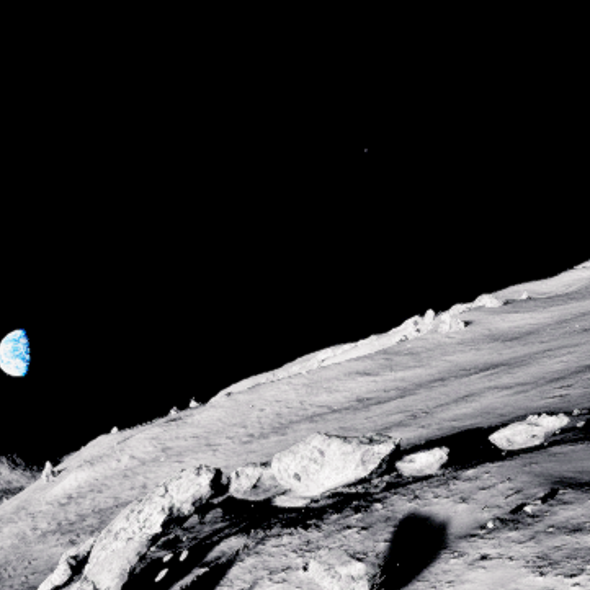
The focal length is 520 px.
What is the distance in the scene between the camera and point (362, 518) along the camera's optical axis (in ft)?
18.2

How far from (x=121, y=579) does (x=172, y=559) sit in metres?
1.55

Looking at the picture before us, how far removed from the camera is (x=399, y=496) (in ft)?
18.8

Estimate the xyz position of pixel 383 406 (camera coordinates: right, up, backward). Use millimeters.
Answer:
(8511, -11445, -51459)

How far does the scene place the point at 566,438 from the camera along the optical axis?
809cm

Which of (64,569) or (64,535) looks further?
(64,535)

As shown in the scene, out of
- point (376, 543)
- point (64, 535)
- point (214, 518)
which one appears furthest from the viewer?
point (64, 535)

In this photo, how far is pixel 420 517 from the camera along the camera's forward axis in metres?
4.98

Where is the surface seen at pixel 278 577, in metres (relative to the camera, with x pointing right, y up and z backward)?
(-0.17, -2.89, -4.99)

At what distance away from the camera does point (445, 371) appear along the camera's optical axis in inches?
2416

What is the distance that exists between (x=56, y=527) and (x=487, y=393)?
44387 millimetres

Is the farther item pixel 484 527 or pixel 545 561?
pixel 484 527

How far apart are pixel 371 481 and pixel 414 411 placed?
1536 inches

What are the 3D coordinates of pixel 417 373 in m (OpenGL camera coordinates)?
(15.19, -10.57, -66.67)

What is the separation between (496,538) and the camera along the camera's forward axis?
4.04m

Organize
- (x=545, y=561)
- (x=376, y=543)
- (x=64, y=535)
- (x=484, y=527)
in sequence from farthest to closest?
(x=64, y=535) → (x=376, y=543) → (x=484, y=527) → (x=545, y=561)

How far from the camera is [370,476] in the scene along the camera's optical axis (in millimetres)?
5469

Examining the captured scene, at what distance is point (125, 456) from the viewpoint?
71321 millimetres

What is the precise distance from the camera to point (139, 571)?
7.13 m

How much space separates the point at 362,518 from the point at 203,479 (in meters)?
1.99

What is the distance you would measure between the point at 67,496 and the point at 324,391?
37.1 meters

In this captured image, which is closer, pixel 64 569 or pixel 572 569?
pixel 572 569

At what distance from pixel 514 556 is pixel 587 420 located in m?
6.61
